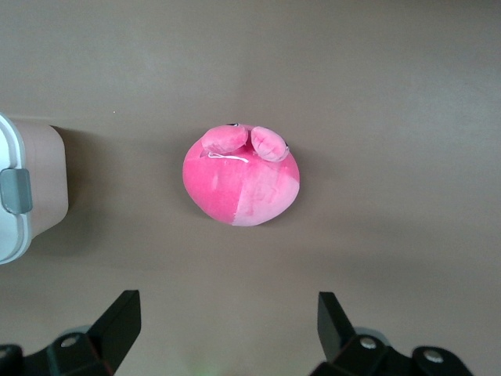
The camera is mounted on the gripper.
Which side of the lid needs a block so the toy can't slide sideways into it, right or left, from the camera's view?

Right.

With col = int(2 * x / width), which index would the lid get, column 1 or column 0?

Column 0.

